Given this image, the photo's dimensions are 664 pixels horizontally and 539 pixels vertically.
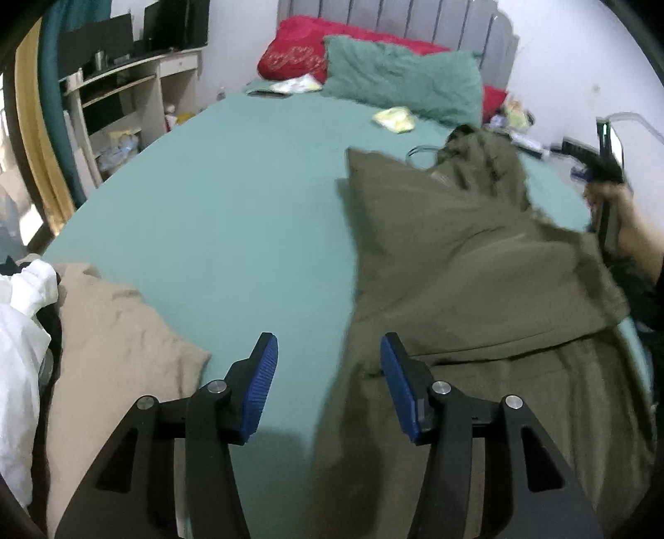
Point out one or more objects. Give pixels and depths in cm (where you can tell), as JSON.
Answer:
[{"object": "large olive-green garment", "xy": [457, 257]}, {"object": "teal bed sheet", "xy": [228, 216], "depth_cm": 28.4}, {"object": "teal pillow", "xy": [399, 83], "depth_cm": 68.7}, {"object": "beige garment", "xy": [116, 344], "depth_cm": 12.1}, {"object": "white cloth", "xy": [21, 332]}, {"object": "yellow packet", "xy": [394, 119], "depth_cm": 56.7}]

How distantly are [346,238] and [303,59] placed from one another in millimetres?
984

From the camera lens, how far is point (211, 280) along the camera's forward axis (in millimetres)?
222

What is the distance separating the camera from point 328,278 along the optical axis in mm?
240

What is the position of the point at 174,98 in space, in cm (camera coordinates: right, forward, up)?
(-95.4, 109.7, 107.6)

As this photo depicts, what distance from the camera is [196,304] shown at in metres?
0.204

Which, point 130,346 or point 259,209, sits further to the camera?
point 259,209

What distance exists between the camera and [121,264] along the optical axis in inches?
8.58

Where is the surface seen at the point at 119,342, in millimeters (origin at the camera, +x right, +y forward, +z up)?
(-139, 123, -46)

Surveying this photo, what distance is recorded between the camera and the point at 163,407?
2.54 inches

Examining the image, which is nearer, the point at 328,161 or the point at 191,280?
the point at 191,280

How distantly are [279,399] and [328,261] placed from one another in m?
0.140

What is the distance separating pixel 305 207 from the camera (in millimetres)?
307

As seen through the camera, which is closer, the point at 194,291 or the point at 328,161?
the point at 194,291

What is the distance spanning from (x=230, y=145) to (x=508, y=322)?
507 mm

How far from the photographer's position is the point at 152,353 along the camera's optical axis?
13.5 centimetres

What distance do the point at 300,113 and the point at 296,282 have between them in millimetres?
560

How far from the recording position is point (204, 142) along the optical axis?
43.0 centimetres
